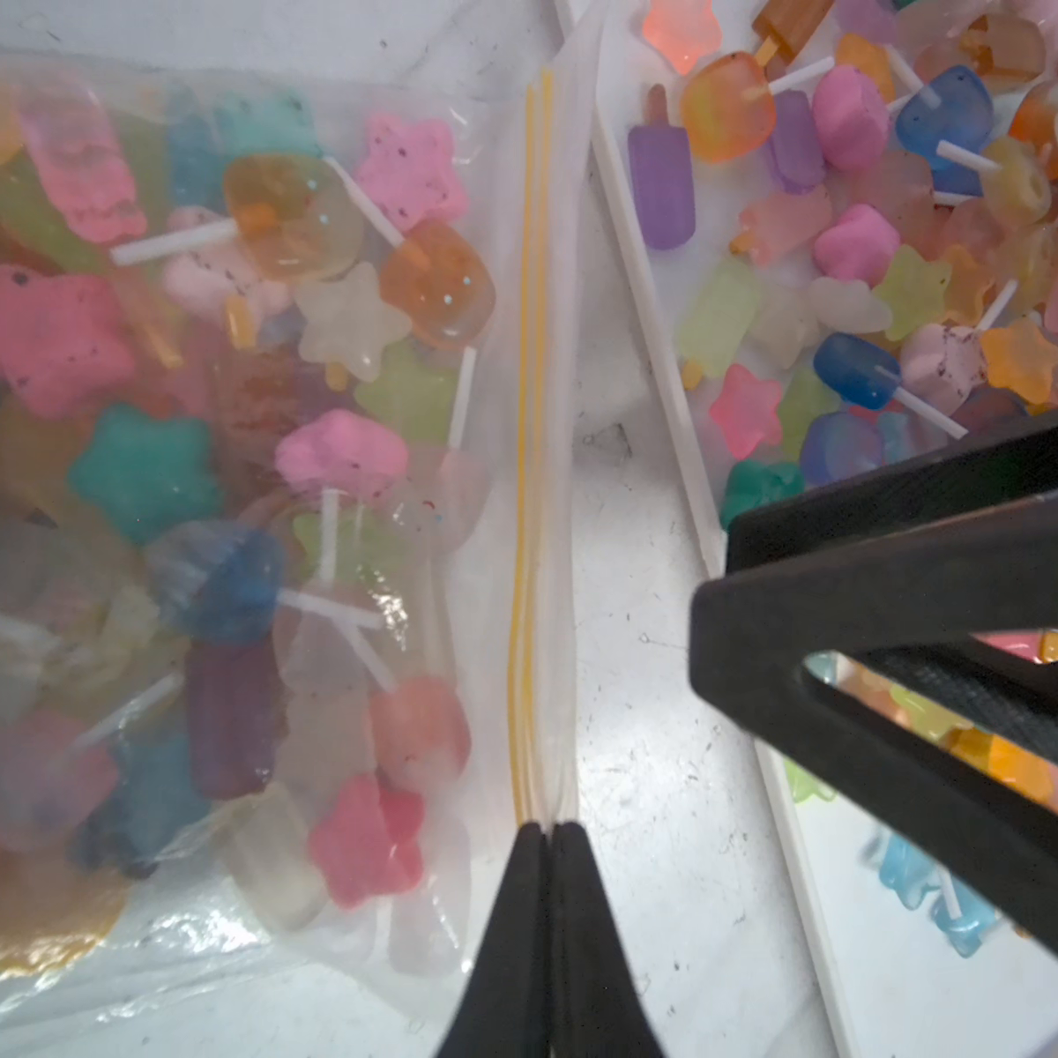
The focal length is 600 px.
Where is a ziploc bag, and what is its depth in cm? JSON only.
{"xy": [151, 339], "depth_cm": 10.5}
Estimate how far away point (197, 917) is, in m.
0.116
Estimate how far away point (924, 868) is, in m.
0.166
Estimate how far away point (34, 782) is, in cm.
10.3
